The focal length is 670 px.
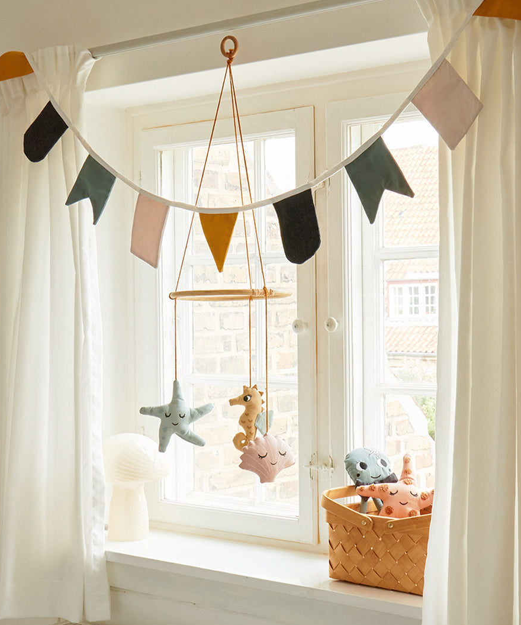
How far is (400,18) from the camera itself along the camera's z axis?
1487 millimetres

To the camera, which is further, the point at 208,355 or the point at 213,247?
the point at 208,355

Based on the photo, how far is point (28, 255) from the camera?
5.99ft

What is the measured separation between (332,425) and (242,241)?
598 mm

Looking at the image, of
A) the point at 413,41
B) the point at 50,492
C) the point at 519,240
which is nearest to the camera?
the point at 519,240

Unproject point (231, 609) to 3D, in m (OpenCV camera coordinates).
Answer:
(-0.07, 0.76, 1.72)

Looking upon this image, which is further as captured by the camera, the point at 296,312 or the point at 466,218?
the point at 296,312

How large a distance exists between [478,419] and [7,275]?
1296 millimetres

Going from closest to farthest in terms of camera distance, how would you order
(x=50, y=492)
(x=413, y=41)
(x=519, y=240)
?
(x=519, y=240)
(x=413, y=41)
(x=50, y=492)

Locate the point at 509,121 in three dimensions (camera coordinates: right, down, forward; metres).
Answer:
(0.49, -0.37, 1.31)

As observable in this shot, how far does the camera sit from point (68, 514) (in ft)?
5.95

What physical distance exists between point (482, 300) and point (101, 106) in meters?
1.31

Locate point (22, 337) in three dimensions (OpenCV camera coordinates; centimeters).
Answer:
(-64, 7, 181)

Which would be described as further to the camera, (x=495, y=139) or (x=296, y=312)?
(x=296, y=312)

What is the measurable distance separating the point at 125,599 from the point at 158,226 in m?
1.03

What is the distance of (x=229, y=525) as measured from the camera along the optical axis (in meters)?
1.97

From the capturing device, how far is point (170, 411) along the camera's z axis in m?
1.71

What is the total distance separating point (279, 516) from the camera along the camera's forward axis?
1.90 m

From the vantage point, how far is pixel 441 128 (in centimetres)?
135

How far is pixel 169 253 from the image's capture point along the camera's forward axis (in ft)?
6.90

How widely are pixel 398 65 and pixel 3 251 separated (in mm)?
1177

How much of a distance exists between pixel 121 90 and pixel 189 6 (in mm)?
316

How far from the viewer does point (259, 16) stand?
157 centimetres
